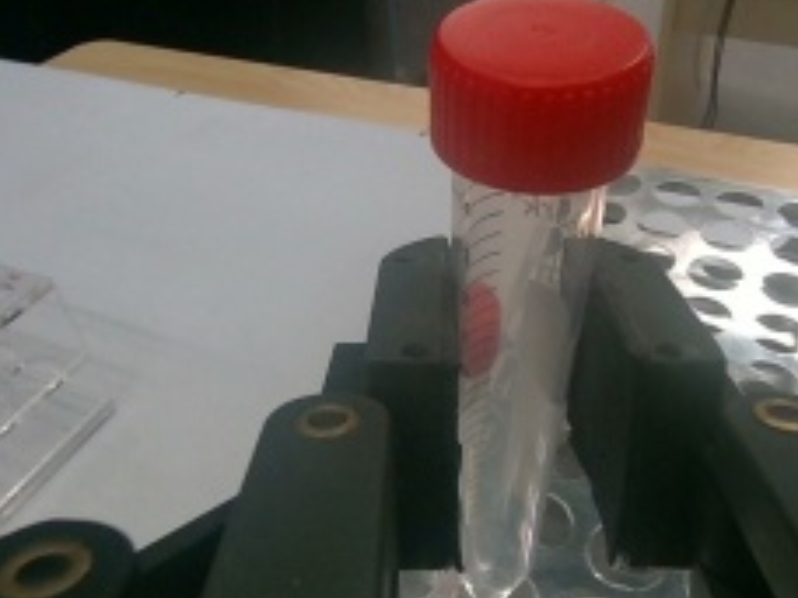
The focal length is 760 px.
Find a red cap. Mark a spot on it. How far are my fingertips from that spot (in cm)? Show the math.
Where the fingertips would meet: pixel (517, 355), depth ~ 11.2 cm
Red cap: pixel (544, 57), depth ~ 6.2 cm
Ahead = object depth - fingertip depth = 6.2 - 11.2 = -5.0 cm
Right of the fingertips ~ -0.2 cm
Down from the fingertips ~ -2.7 cm
Distance = sqrt(ahead**2 + right**2 + down**2) = sqrt((-5.0)**2 + (-0.2)**2 + (-2.7)**2) = 5.7 cm
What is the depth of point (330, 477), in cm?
6.5
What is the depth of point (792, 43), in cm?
142.7
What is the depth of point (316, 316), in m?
0.364
